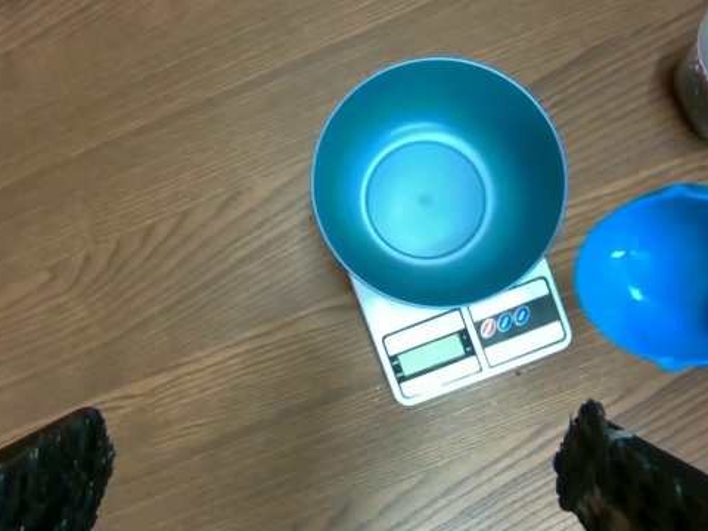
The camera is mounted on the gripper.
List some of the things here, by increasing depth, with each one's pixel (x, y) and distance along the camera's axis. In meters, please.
1. teal bowl: [437, 182], 0.379 m
2. white digital kitchen scale: [425, 354], 0.387 m

